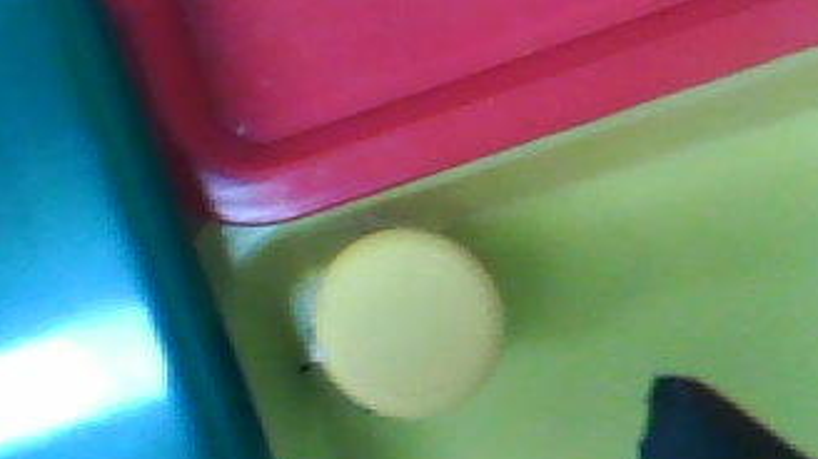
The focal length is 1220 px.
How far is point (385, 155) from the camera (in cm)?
29.2
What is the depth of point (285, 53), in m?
0.326
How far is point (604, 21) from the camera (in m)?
0.320
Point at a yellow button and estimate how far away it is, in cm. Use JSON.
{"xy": [400, 323], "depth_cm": 24.2}
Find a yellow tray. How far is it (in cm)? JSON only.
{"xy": [804, 253], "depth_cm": 31.0}
